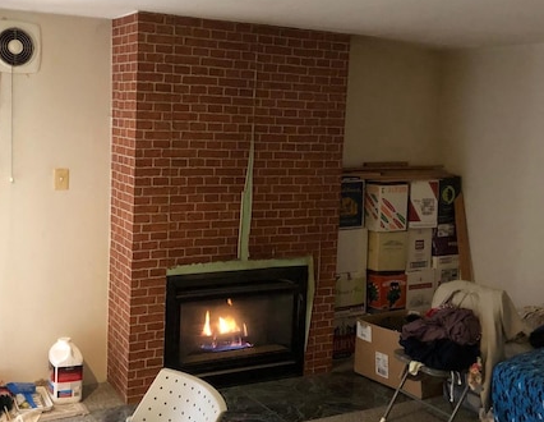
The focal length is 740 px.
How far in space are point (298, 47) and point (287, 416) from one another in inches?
85.5

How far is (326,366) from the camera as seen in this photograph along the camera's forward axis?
490 centimetres

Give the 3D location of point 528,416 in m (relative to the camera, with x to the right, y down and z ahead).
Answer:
(1.26, 1.01, 3.58)

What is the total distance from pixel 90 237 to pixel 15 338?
711 millimetres

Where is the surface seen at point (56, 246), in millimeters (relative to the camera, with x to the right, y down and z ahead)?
(-1262, 206, 4382)

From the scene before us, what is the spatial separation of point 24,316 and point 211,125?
154cm

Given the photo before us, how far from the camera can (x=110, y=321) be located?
4545 mm

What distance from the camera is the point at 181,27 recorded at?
4.12m

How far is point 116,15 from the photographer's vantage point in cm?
418

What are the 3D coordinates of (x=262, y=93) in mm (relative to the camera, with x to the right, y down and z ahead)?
(-56, -699, 4417)

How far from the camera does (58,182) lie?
433cm

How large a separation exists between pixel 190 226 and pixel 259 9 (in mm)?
1323

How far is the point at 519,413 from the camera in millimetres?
3639

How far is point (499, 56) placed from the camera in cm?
504

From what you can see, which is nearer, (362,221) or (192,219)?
(192,219)

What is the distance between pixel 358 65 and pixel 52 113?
210cm

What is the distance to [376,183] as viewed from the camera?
510 centimetres

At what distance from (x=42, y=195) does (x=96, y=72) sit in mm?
778

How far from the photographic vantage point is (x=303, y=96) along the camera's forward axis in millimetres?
4556

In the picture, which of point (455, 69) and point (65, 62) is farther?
point (455, 69)

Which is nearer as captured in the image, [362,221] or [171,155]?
[171,155]
